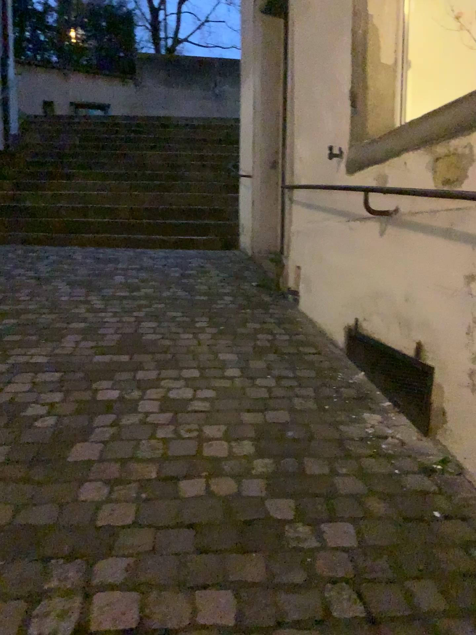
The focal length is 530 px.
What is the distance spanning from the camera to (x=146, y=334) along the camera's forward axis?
2.81m

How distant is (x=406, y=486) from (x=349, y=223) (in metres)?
1.40

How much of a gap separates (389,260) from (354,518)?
1.11 m

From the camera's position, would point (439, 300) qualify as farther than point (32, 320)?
No

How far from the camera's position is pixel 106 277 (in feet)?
13.7

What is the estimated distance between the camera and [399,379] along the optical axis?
2.08 metres

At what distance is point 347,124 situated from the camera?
9.10ft

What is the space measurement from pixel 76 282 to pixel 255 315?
1532 mm

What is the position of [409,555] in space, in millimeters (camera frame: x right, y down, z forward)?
(405, 577, 1239)

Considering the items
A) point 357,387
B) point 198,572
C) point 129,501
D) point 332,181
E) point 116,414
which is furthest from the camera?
point 332,181

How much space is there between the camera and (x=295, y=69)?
3287mm

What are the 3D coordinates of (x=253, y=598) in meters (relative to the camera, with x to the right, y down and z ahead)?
(0.03, 0.61, 1.11)

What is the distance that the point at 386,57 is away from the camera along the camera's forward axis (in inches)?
97.6

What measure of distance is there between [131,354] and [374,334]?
1128 millimetres

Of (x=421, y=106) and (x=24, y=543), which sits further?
(x=421, y=106)

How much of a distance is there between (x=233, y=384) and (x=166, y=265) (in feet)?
8.90

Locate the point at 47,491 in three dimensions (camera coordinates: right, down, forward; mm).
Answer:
(-528, 502, 1461)

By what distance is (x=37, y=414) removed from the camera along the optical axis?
1.91m

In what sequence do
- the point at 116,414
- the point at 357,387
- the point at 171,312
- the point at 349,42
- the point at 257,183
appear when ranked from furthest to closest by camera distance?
1. the point at 257,183
2. the point at 171,312
3. the point at 349,42
4. the point at 357,387
5. the point at 116,414

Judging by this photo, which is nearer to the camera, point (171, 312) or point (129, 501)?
point (129, 501)

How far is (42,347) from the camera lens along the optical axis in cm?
261

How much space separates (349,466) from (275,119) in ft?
12.8

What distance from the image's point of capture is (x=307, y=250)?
11.0ft
